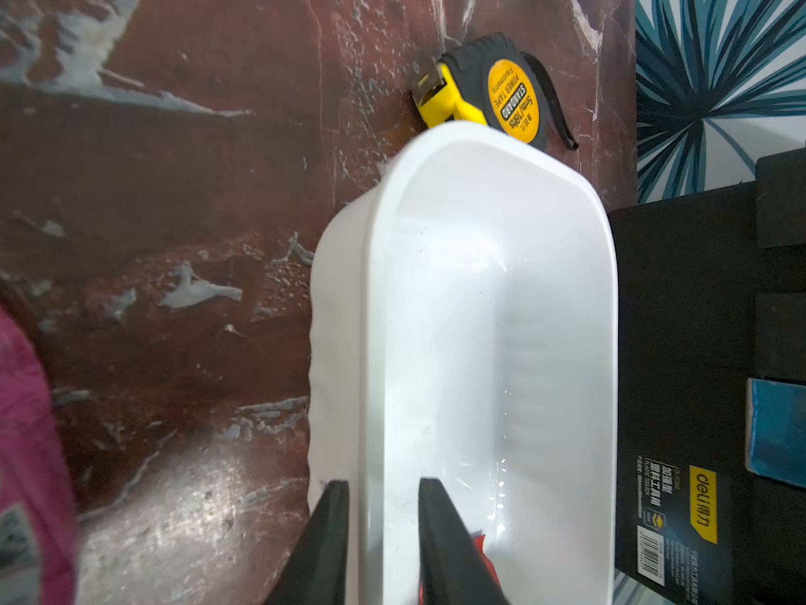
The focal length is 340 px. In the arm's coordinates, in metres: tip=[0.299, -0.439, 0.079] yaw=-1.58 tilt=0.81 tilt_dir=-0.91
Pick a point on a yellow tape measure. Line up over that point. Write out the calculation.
Yellow tape measure: at (508, 89)
Spot straight below the gripper: (309, 442)
Offset right in the picture ≈ 0.102 m
Offset up in the picture ≈ 0.153 m
Picture right, in the arm's axes = (cos(yaw), sin(yaw)) = (cos(-1.58), sin(-1.58)) = (-0.009, -1.000)
Picture up, in the arm's axes = (-sin(yaw), cos(yaw)) = (1.000, -0.009)
Move = offset right × picture right + offset up × picture up = 0.102 × (-0.009, -1.000) + 0.153 × (1.000, -0.009) = (0.152, -0.103) m
Goal = tip + move = (0.299, -0.439) + (0.152, -0.103) = (0.451, -0.542) m
Distance to move = √(0.152² + (-0.103)²) = 0.184 m
Lined up already (within 0.02 m)? 0.184 ≥ 0.02, so no
